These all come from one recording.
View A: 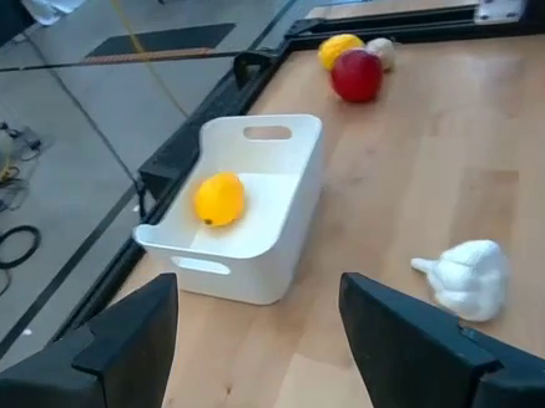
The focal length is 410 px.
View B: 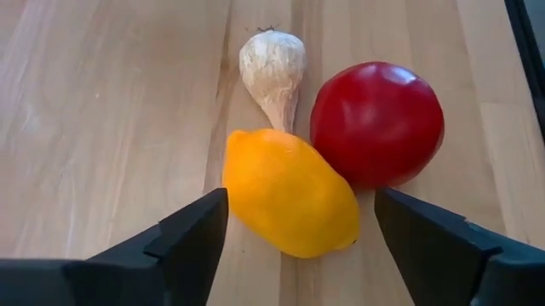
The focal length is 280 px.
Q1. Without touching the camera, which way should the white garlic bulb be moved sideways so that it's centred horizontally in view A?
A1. left

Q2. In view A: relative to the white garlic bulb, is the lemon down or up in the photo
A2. down

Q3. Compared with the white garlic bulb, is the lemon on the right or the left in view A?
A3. left

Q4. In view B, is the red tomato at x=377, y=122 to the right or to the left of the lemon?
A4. right

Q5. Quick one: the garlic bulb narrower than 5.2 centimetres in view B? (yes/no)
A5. yes

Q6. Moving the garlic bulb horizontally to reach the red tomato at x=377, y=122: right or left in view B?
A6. right

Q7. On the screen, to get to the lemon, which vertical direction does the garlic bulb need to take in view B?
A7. down

